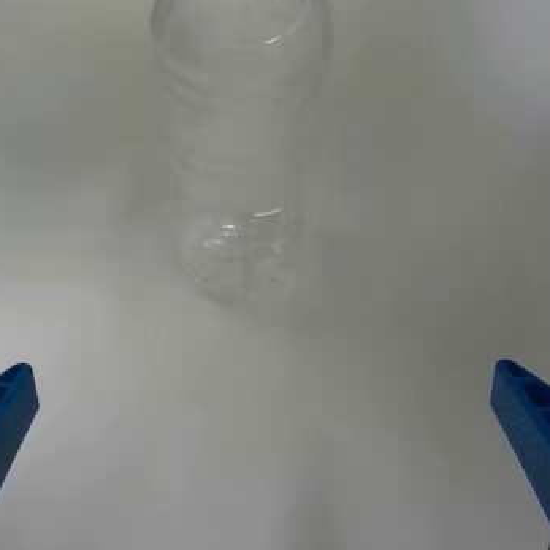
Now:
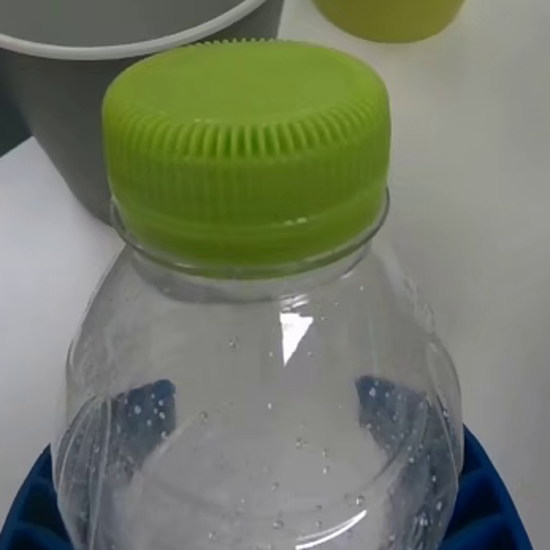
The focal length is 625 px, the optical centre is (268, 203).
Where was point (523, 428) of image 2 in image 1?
[311, 161]
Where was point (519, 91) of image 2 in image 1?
out of view
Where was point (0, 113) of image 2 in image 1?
out of view
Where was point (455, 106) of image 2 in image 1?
out of view
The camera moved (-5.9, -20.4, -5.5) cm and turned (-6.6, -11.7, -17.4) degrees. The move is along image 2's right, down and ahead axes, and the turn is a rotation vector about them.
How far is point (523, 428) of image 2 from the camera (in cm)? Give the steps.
Same point in image 1: (311, 161)
Lens distortion: small
With the camera's turn undone = (311, 161) rotated by (6.6, 11.7, 17.4) degrees = (465, 121)
Shift in y = 121 - 428 = -307 px
Pixels from centre = 121 - 203 = -82 px
Depth = (focal length · move down - pixels from centre · move ahead) / shift = (625 · (-20.4) - (-82) · (-5.5)) / (-307) = (-12750 - 451) / (-307) = -13201 / (-307) = 43.0 cm
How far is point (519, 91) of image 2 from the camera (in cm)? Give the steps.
Same point in image 1: out of view, so can't triangulate
Estimated depth ≈ 57.1 cm
